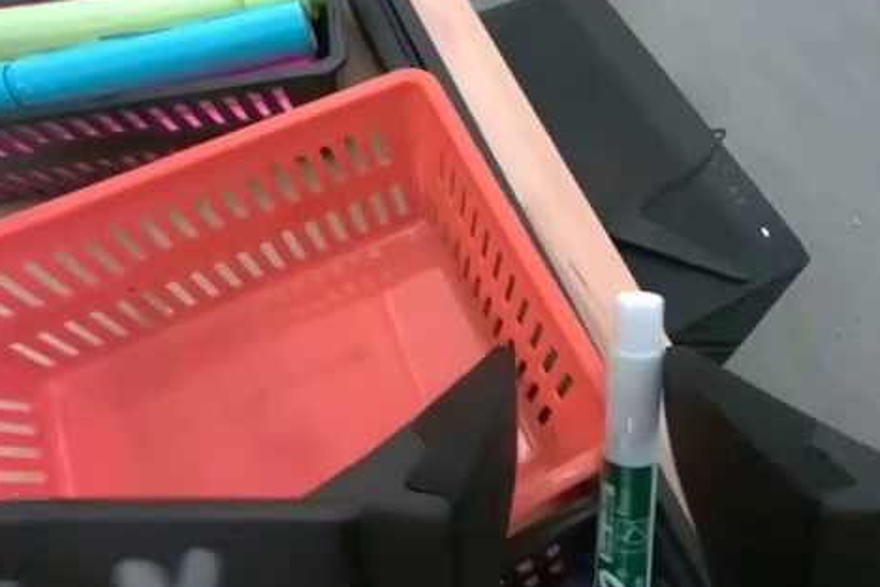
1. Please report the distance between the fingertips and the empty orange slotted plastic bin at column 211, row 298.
approx. 13.3 centimetres
